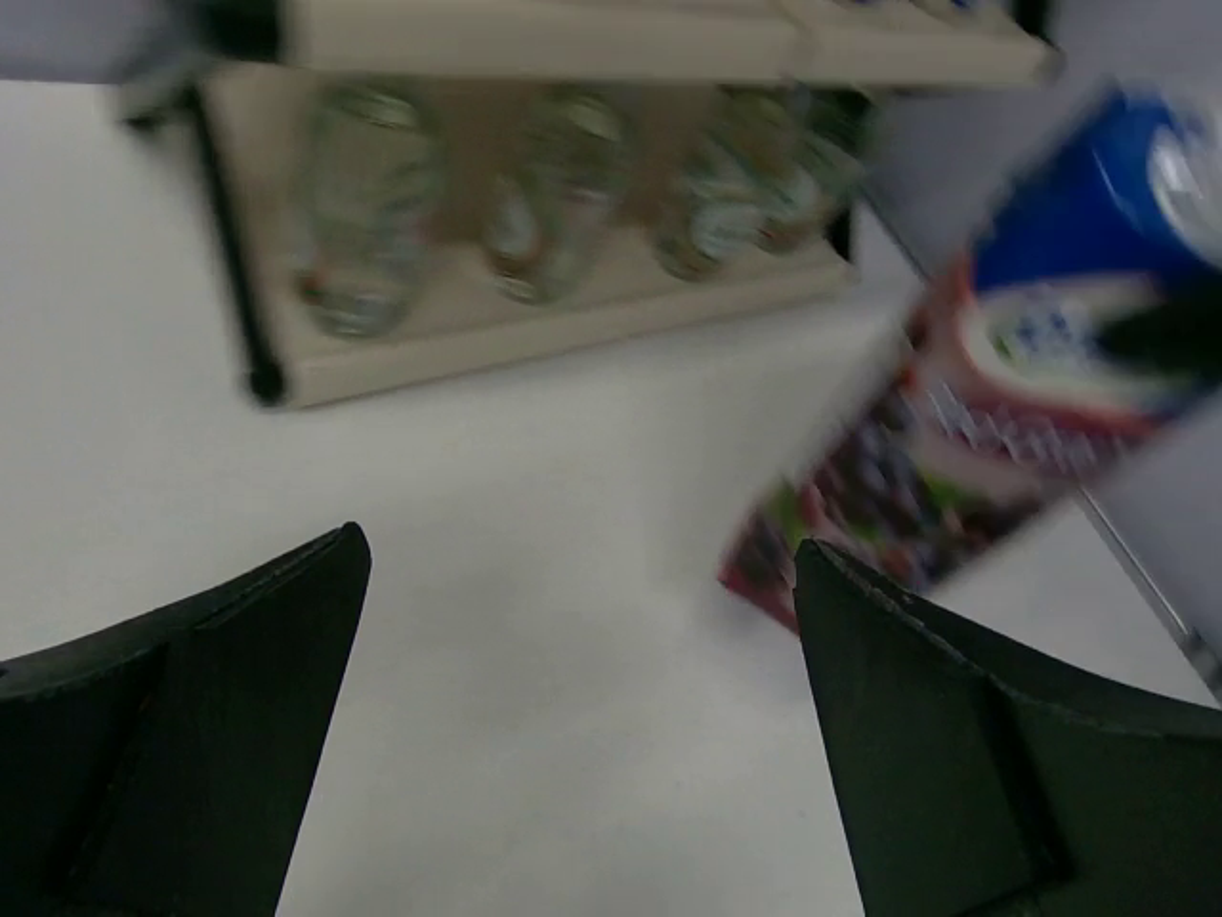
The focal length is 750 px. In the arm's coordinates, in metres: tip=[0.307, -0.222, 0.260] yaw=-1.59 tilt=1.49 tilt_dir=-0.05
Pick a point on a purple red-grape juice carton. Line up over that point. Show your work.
Purple red-grape juice carton: at (999, 409)
Spot straight below the gripper: (391, 783)
Gap right in the image ~ 0.123 m
Gap up in the image ~ 0.067 m
Image right, in the arm's axes = (cos(yaw), sin(yaw)) = (cos(-1.59), sin(-1.59)) = (-0.019, -1.000)
Image up, in the arm's axes = (-sin(yaw), cos(yaw)) = (1.000, -0.019)
Move = gap right * image right + gap up * image up = 0.123 * (-0.019, -1.000) + 0.067 * (1.000, -0.019) = (0.065, -0.124) m
Goal = tip + move = (0.307, -0.222) + (0.065, -0.124) = (0.372, -0.346) m
Length of the move = sqrt(0.065**2 + (-0.124)**2) = 0.140 m
Lined up before the move (within 0.02 m)? 0.140 >= 0.02, so no
